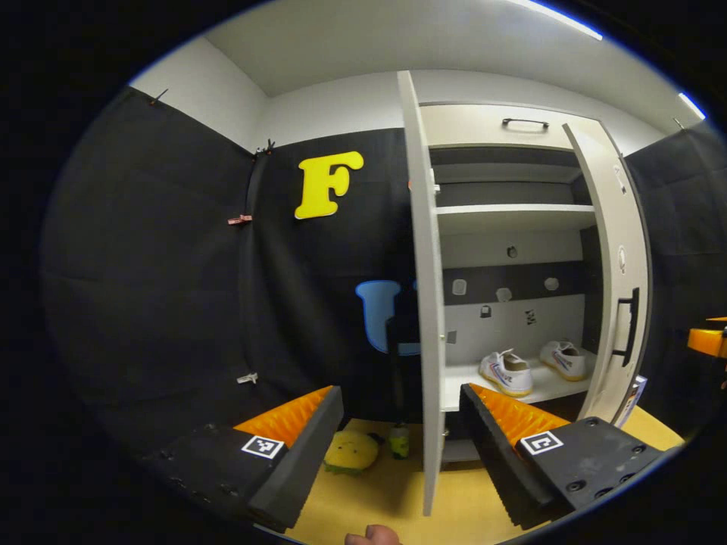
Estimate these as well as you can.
Input: What is the Euclidean distance between the surface at (x=511, y=117) and the surface at (x=219, y=386)? Reply in plain English.
Output: approx 1231 mm
Input: Given 1700 mm, is the surface at (x=291, y=310) nearer the camera than that? Answer yes or no.
Output: Yes.
Input: Estimate the distance that separates the surface at (x=269, y=146) and the surface at (x=549, y=431). Reply in plain English.
Output: roughly 1317 mm
Input: Could you tell me how far apart the surface at (x=291, y=310) and the surface at (x=427, y=389) really are? Reply in plain English.
Output: Close to 782 mm.
Input: I'd like the distance from the camera to the surface at (x=511, y=117). Reply in plain English.
Output: The surface at (x=511, y=117) sits about 354 mm away.
Input: what depth is the surface at (x=427, y=389) at
Reply in plain English.
Output: I'd estimate 171 mm.
Input: How far into the scene is the surface at (x=269, y=146), counting from the camera? Reply in plain English.
Output: It's 976 mm away.
